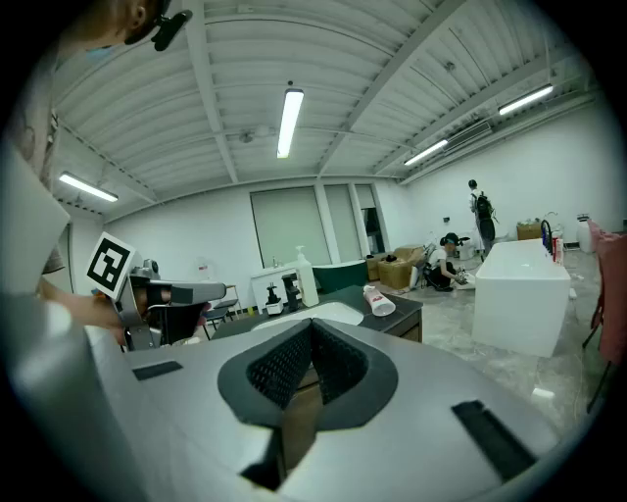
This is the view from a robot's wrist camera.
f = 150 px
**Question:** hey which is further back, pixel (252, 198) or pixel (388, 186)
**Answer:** pixel (388, 186)

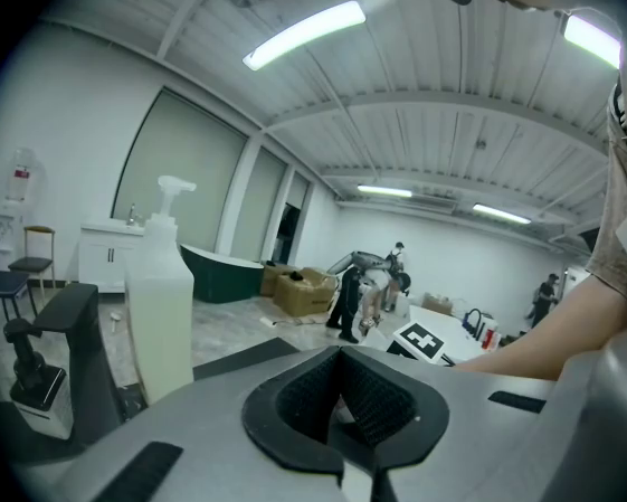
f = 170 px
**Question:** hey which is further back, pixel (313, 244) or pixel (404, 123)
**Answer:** pixel (313, 244)

